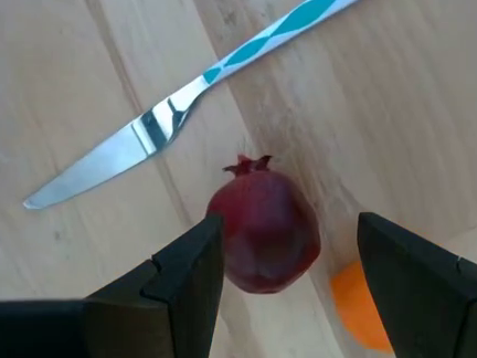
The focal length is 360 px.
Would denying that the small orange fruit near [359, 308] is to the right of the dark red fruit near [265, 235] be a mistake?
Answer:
yes
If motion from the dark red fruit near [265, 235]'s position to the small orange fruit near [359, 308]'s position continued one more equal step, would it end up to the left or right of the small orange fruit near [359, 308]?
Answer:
right
